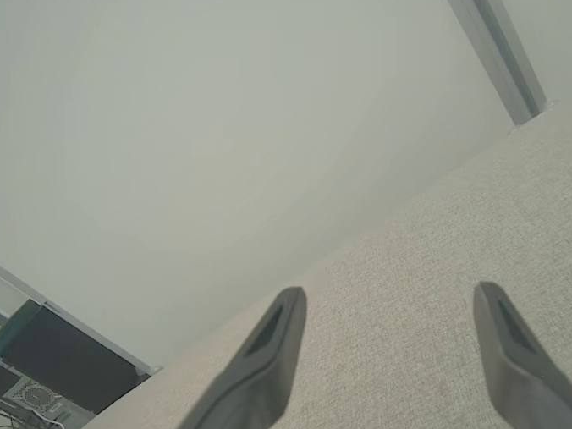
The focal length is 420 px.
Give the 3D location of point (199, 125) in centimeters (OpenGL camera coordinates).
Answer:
(-13.3, 13.9, -73.6)

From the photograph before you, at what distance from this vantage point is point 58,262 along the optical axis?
35.59 inches

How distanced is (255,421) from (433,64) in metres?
0.661

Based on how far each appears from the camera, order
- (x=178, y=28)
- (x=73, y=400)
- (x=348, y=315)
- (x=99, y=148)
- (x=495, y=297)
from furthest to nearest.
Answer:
1. (x=73, y=400)
2. (x=99, y=148)
3. (x=178, y=28)
4. (x=348, y=315)
5. (x=495, y=297)

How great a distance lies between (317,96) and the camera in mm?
686

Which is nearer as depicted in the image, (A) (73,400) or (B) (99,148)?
(B) (99,148)

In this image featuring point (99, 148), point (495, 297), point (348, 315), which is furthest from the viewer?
point (99, 148)

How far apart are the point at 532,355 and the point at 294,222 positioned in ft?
2.355

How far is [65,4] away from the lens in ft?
2.241

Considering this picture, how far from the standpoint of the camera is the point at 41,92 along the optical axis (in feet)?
2.450

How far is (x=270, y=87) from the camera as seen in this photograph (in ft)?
2.268

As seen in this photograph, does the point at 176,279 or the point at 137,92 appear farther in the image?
the point at 176,279

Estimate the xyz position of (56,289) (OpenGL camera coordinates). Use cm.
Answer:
(-45.1, -15.5, -94.2)

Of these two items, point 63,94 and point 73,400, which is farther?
point 73,400

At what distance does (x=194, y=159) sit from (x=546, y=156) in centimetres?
57.9

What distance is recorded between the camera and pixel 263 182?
76.2cm

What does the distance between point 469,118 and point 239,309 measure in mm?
581

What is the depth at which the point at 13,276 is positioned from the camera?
0.931 metres

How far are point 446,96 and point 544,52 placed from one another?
162 mm

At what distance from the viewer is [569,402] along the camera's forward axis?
5.9 cm

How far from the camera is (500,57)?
613 millimetres

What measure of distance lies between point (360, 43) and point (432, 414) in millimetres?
570

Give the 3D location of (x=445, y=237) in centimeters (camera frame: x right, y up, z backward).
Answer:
(12.4, -1.7, -31.4)
